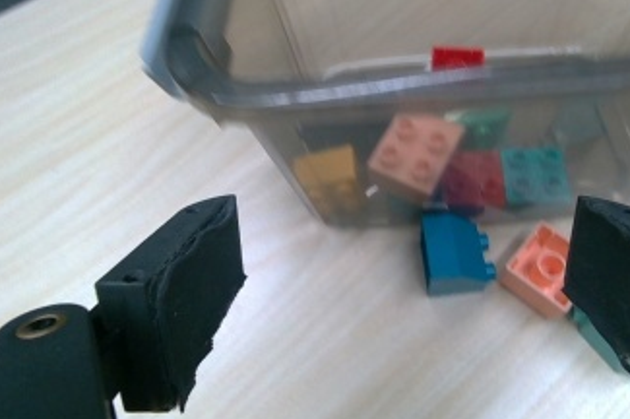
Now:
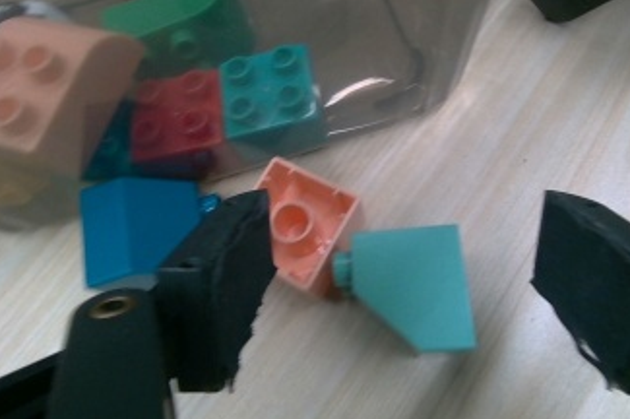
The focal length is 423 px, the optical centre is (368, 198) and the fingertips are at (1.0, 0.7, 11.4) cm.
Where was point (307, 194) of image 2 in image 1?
[562, 251]
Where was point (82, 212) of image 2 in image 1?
[423, 230]
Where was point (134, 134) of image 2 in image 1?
[450, 186]
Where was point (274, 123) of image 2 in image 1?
[539, 198]
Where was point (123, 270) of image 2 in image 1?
[454, 271]
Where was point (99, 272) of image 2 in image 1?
[437, 269]
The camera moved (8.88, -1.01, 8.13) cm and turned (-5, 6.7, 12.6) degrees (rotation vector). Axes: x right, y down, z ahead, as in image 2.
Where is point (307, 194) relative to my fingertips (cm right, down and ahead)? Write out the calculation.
Same point in image 1: (562, 251)
Lens distortion: small
Corrected for the turn = (562, 251) rotated by (5, -6.7, -12.6) degrees = (507, 176)
Parallax in x = 507 − 307 = 200 px
Pixels from centre = 507 − 368 = 139 px
Depth = (focal length × move right − pixels from centre × move ahead) ÷ parallax = (423 × 8.88 − 139 × 8.13) ÷ 200 = (3756.24 − 1130.07) ÷ 200 = 2626.17 ÷ 200 = 13.1 cm
Right of the camera = (x − centre x) × depth ÷ focal length = (307 − 368) × 13.1 ÷ 423 = -1.9 cm
Down from the camera = (y − centre y) × depth ÷ focal length = (194 − 198) × 13.1 ÷ 423 = -0.1 cm
From the fingertips = (right, down, depth) − fingertips = (-1.9, -0.1, 13.1) − (1.0, 0.7, 11.4) = (-2.9, -0.8, 1.7) cm
Would the fingertips close on that exact spot? no
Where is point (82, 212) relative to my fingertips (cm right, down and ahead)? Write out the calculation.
Same point in image 1: (423, 230)
Lens distortion: small
Corrected for the turn = (423, 230) rotated by (5, -6.7, -12.6) degrees = (375, 186)
Parallax in x = 375 − 82 = 293 px
Pixels from centre = 375 − 368 = 7 px
Depth = (focal length × move right − pixels from centre × move ahead) ÷ parallax = (423 × 8.88 − 7 × 8.13) ÷ 293 = (3756.24 − 56.91) ÷ 293 = 3699.33 ÷ 293 = 12.6 cm
Right of the camera = (x − centre x) × depth ÷ focal length = (82 − 368) × 12.6 ÷ 423 = -8.5 cm
Down from the camera = (y − centre y) × depth ÷ focal length = (212 − 198) × 12.6 ÷ 423 = 0.4 cm
From the fingertips = (right, down, depth) − fingertips = (-8.5, 0.4, 12.6) − (1.0, 0.7, 11.4) = (-9.5, -0.3, 1.2) cm
Would the fingertips close on that exact spot? no
